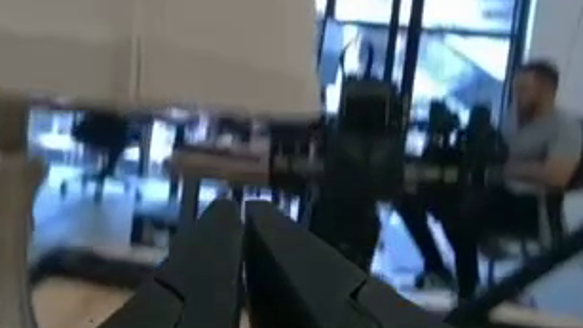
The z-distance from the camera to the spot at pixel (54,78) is 5.3 in.
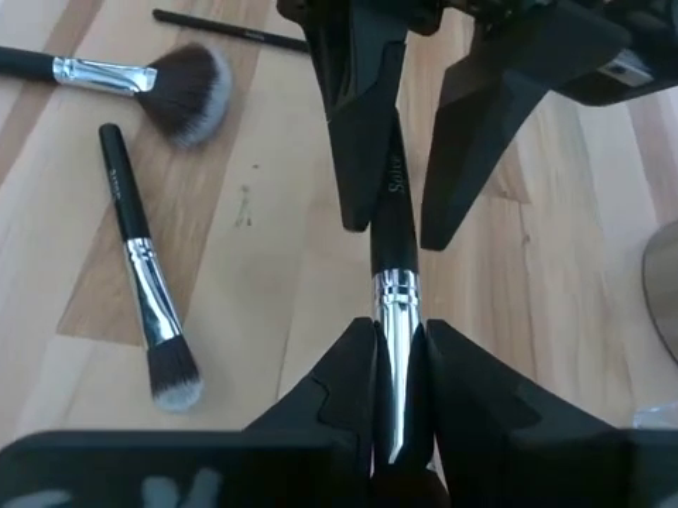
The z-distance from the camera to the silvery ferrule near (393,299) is 4.0 in.
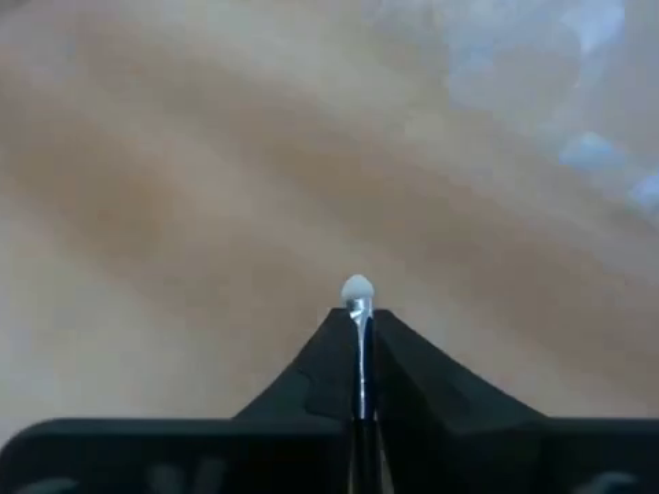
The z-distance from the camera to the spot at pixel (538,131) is 5.5 in.
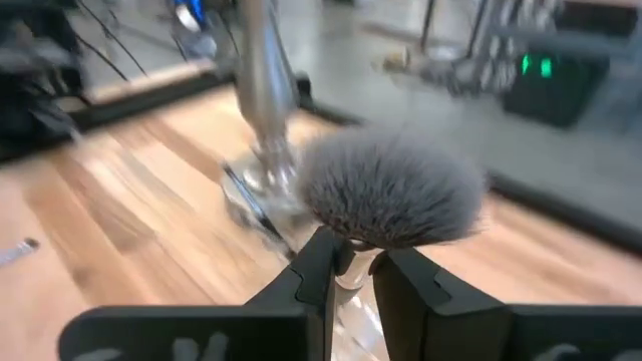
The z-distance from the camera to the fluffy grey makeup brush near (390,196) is 3.1 in.
